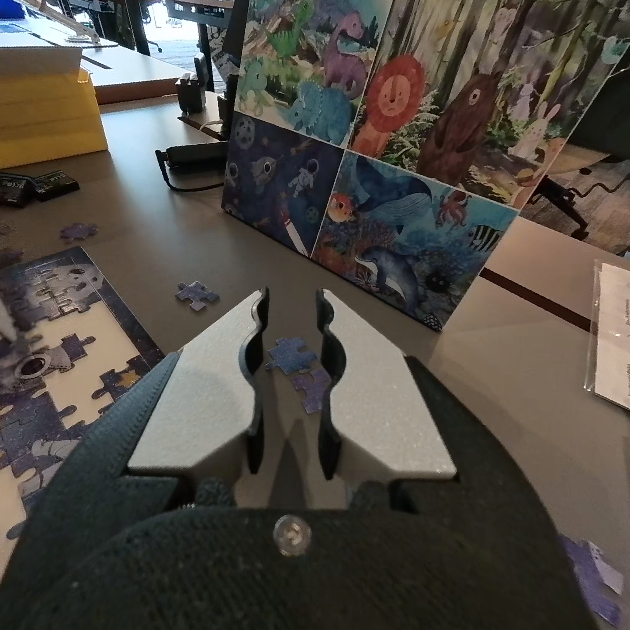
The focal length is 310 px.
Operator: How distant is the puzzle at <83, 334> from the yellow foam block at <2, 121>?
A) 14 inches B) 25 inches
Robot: A
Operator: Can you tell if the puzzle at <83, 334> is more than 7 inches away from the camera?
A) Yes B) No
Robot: A
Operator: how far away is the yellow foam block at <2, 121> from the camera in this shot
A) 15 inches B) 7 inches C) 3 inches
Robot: A
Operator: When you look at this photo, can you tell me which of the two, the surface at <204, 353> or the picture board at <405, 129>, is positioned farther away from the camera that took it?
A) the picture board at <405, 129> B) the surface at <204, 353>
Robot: A
